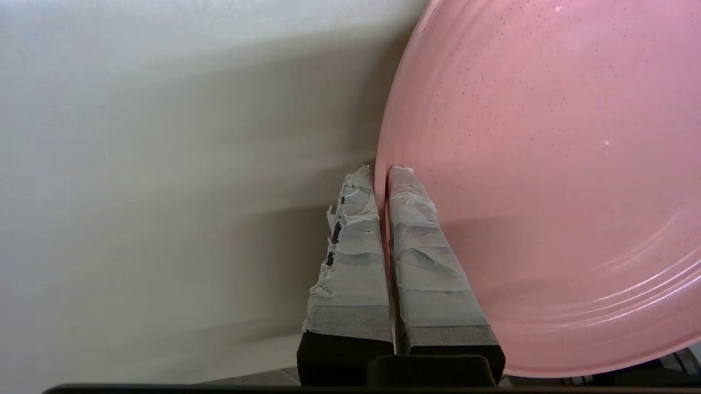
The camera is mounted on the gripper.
Operator: Which is further into the scene, point (96, 67) or point (224, 267)?
Robot: Point (224, 267) is further.
Operator: From the camera, how far is point (134, 59)? Roughly is fine.
Robot: About 4 inches.
Operator: Can you tell how far point (181, 351) is from the camera? Roughly is fine.
Robot: Around 7 inches.
Operator: Could you estimate how far point (26, 193) is from the camera? Roughly is fine.
Robot: 5 inches, roughly.
